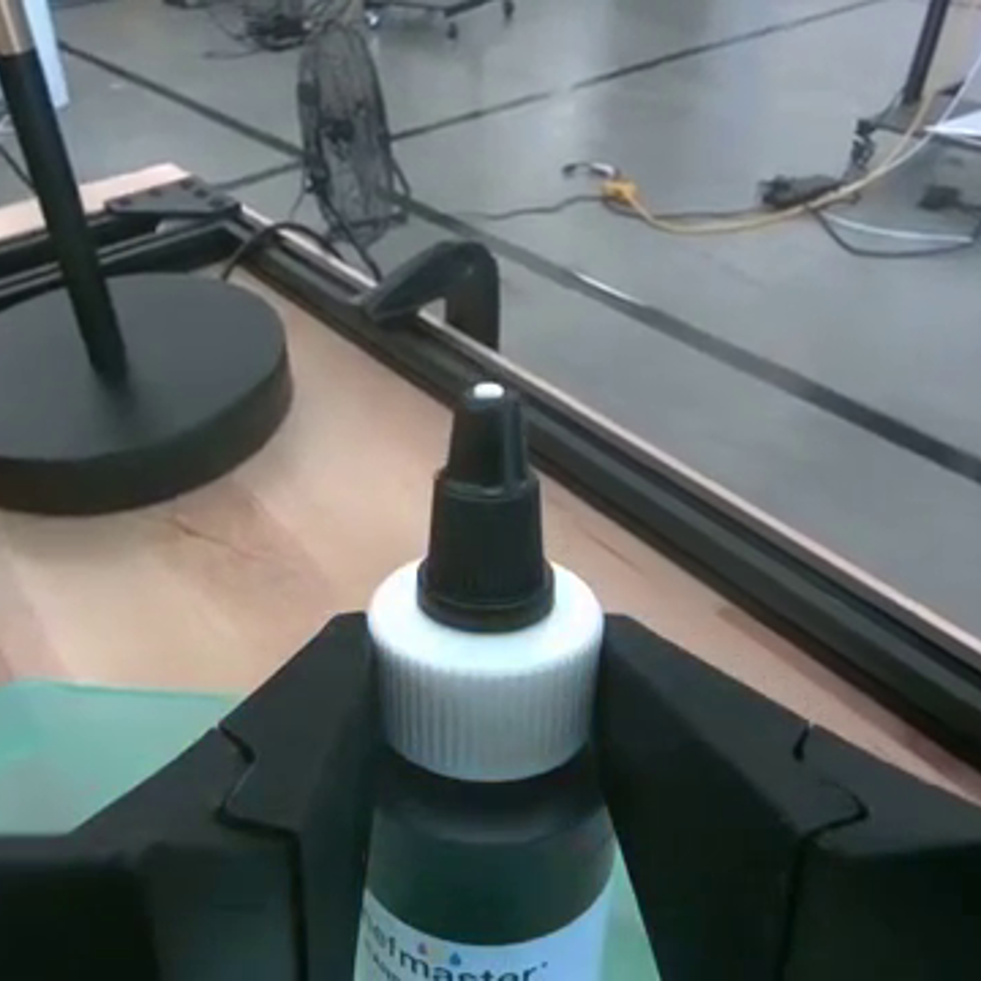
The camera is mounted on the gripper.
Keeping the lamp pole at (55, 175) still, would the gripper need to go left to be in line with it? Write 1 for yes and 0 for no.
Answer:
1
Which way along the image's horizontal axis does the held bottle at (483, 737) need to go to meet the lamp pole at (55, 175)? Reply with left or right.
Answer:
left
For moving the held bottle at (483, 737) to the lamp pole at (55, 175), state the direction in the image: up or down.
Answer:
up
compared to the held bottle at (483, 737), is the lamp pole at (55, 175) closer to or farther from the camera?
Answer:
farther
